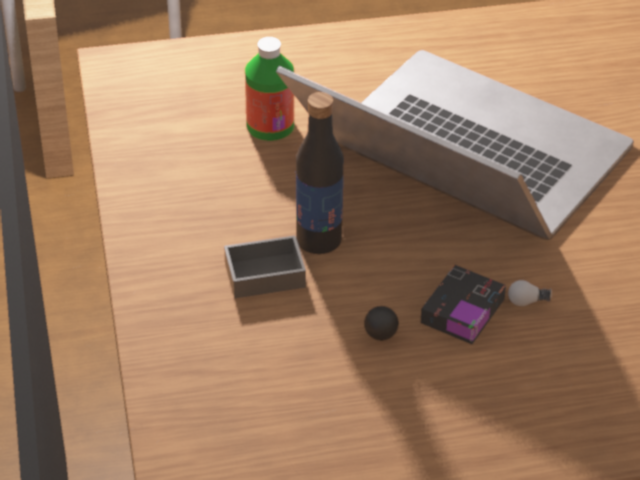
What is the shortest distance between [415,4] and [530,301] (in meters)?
2.165

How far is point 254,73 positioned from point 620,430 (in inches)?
27.56

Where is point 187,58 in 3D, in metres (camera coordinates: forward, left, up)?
(2.529, 0.194, 0.265)

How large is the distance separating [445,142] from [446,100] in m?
0.361

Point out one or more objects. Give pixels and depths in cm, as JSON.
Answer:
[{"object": "tray", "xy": [265, 266], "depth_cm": 221.0}, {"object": "box", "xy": [463, 304], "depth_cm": 212.9}]

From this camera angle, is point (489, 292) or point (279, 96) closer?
point (489, 292)

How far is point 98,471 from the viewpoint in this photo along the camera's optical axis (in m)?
3.158

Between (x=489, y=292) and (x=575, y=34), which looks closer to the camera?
(x=489, y=292)

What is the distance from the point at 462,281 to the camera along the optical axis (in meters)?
2.159

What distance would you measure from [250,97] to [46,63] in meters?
1.272

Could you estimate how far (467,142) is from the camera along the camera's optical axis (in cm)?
237.6

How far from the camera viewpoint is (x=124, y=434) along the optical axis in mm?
3222

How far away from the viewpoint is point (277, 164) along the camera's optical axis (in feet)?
7.740

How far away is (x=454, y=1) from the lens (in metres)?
4.228

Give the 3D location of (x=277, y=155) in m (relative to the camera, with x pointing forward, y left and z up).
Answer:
(2.373, 0.058, 0.116)

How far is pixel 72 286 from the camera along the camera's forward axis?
350.3 centimetres

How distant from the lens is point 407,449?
199.7 cm

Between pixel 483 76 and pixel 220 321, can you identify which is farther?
pixel 483 76
